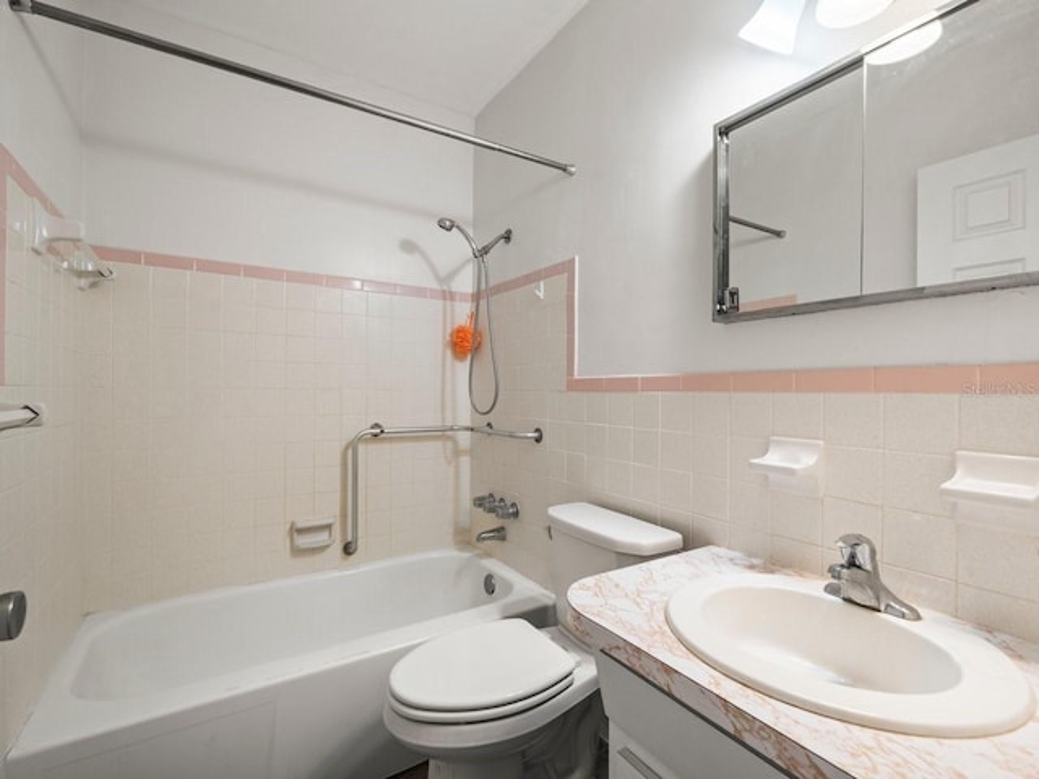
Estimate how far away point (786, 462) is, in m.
1.00
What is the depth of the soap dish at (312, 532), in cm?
198.2
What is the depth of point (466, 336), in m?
2.31
